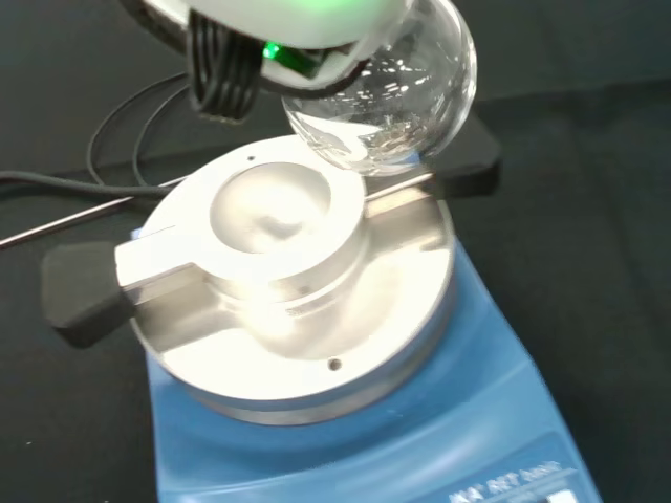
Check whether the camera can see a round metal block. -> yes
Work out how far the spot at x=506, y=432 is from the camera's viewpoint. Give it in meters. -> 0.247 m, roughly.
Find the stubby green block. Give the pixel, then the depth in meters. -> I can't answer that: there isn't a stubby green block in the photo.
